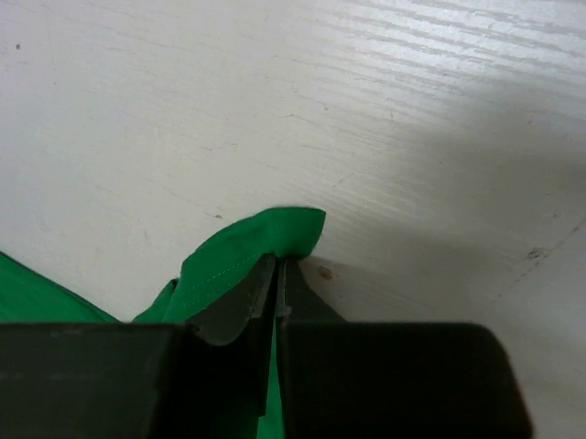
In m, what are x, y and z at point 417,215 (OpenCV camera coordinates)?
(0.043, -0.003, 0.125)

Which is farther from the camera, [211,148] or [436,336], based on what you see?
[211,148]

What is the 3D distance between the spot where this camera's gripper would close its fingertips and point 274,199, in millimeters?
27

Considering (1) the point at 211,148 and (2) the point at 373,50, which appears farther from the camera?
(1) the point at 211,148

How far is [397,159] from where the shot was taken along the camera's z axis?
123mm

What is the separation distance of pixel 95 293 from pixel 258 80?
0.181 m

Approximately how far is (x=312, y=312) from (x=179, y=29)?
12.9 centimetres

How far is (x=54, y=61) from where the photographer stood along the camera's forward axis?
18.8 cm

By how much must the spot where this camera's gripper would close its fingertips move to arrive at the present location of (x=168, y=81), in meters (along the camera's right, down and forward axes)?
(-0.049, -0.080, 0.008)

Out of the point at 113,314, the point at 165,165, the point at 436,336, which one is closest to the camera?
the point at 436,336

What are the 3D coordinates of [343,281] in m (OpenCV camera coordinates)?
(0.021, 0.023, 0.146)

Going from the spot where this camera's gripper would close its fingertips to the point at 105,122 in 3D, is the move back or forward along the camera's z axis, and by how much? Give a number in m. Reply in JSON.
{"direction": "forward", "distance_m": 0.033}

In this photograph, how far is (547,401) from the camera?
122 millimetres

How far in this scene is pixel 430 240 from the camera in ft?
0.411

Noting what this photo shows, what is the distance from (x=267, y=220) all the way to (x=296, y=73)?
0.192ft

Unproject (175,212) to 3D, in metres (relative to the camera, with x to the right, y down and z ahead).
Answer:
(-0.059, -0.006, 0.178)

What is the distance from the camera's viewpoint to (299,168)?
0.460 feet

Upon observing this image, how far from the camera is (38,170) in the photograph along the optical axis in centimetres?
22.3

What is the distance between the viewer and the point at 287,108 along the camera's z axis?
135mm

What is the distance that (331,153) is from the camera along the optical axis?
0.133 meters

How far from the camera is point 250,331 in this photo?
0.074 metres

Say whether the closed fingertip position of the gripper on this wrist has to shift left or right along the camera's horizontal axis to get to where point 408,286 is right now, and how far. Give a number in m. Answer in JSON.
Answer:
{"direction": "right", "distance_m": 0.049}

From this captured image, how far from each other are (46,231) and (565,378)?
288mm

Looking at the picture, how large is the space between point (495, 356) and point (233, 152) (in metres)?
0.133

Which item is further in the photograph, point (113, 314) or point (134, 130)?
point (113, 314)

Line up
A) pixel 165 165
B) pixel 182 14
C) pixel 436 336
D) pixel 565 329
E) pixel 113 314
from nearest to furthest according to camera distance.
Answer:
pixel 436 336, pixel 565 329, pixel 182 14, pixel 165 165, pixel 113 314

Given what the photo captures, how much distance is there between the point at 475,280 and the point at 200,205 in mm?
120
